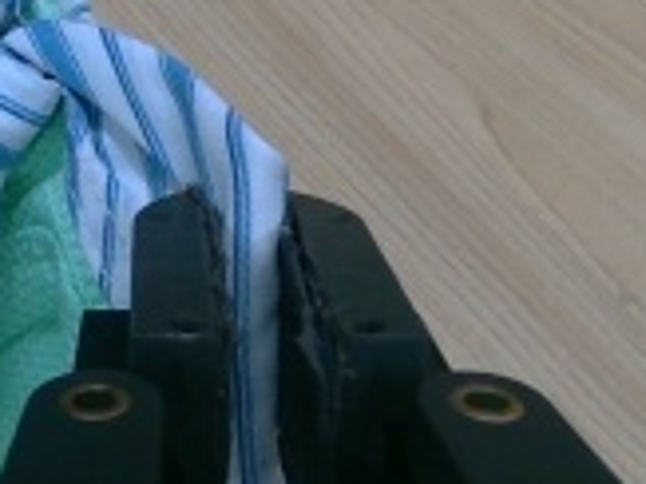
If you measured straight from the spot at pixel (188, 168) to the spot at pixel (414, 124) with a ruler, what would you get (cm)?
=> It comes to 14.1 centimetres.
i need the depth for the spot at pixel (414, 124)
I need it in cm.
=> 22.5 centimetres, roughly.
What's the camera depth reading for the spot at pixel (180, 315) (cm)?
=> 7.5 centimetres.
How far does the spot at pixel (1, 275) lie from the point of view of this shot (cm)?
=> I'd estimate 10.6 centimetres.
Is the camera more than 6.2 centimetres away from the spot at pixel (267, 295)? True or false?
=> True
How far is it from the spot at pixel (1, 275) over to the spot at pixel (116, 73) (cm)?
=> That's roughly 3.4 centimetres.
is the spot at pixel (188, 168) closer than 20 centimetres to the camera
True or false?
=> True
